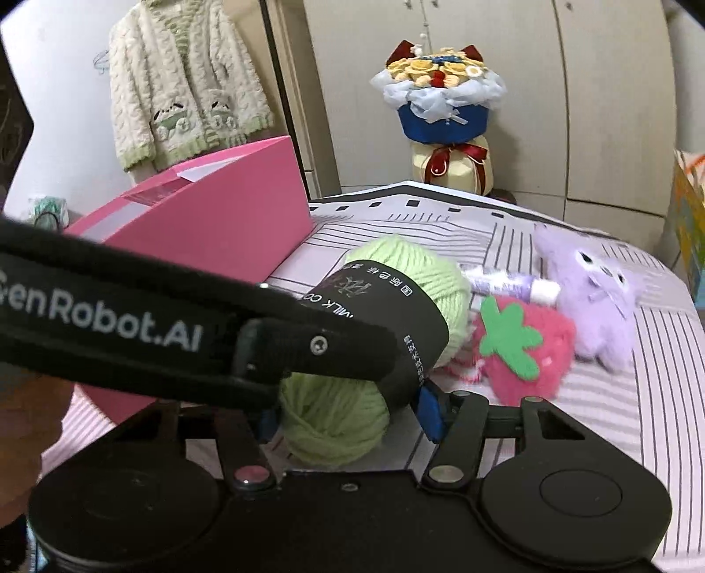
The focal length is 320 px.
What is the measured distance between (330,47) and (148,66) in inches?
22.43

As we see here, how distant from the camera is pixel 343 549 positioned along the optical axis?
39 millimetres

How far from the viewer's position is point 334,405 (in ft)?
0.376

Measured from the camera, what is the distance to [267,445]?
16.3cm

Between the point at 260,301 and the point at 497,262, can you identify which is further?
the point at 497,262

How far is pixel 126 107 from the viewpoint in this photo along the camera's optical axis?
26.49 inches

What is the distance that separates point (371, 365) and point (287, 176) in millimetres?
263

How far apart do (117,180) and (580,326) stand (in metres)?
1.722

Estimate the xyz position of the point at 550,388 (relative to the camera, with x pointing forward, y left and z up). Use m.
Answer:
(0.138, -0.101, -0.041)

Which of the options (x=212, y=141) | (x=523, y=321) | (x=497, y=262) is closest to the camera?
(x=523, y=321)

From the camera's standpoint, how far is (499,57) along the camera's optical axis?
1.924 ft

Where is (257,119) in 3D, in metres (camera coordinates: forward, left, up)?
(0.972, 0.313, 0.643)

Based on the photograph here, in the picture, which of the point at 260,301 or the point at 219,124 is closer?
the point at 260,301

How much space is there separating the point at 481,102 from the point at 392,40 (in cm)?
38.7

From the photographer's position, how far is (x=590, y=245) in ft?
0.909

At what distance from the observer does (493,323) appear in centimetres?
16.6

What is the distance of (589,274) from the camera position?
17.3 cm

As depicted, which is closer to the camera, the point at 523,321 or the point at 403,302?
the point at 403,302

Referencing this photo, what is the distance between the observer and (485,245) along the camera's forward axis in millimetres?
286

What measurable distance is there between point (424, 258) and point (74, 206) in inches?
63.54

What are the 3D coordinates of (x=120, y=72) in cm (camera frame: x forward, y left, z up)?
(61.4, 68.9, 70.8)

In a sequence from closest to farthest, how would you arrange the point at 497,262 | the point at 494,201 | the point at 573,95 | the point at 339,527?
1. the point at 339,527
2. the point at 497,262
3. the point at 494,201
4. the point at 573,95

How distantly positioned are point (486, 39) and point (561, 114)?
0.273 meters
